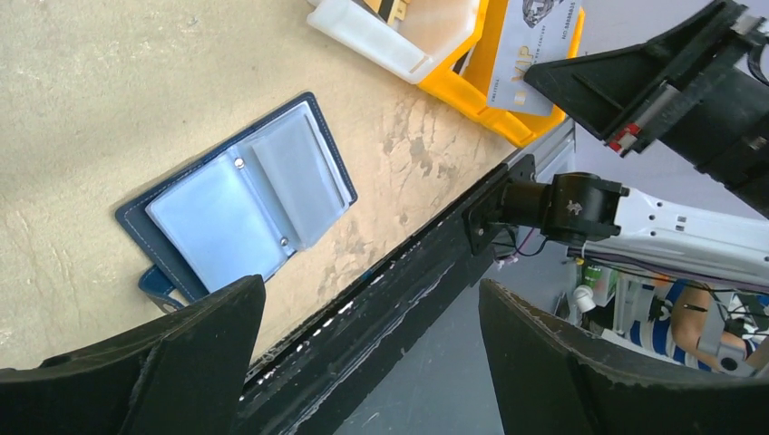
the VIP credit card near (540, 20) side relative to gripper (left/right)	right
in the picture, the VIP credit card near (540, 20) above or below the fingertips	above
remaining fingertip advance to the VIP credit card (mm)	223
